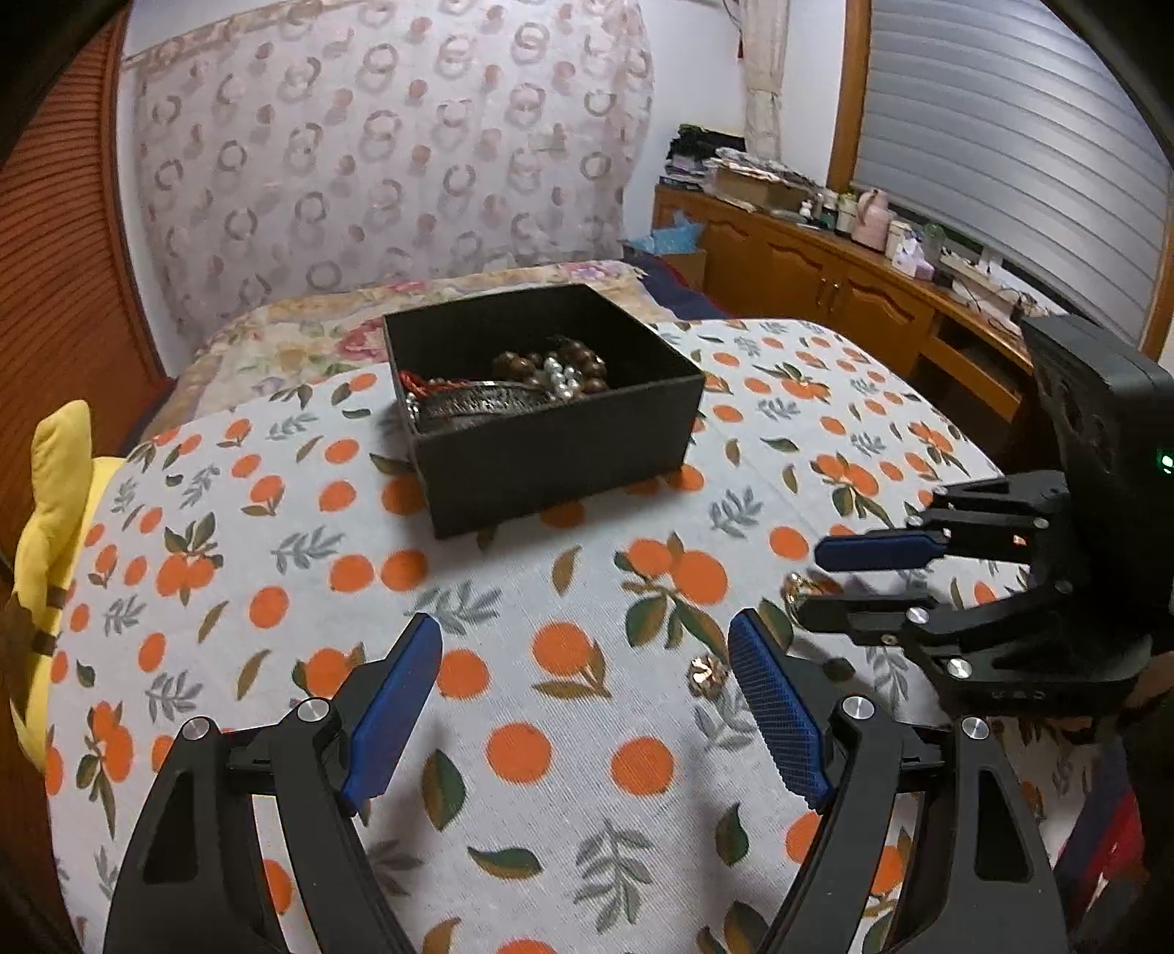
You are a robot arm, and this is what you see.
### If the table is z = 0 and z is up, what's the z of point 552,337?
24 millimetres.

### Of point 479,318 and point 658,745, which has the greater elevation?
Point 479,318.

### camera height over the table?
151 millimetres.

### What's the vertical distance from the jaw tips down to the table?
33 millimetres.

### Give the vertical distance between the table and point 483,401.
61 millimetres.

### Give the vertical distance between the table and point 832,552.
16 millimetres.

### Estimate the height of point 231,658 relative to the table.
0 millimetres.

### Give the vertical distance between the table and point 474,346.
26 millimetres.

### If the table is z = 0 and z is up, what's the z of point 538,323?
35 millimetres.

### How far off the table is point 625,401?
52 millimetres.

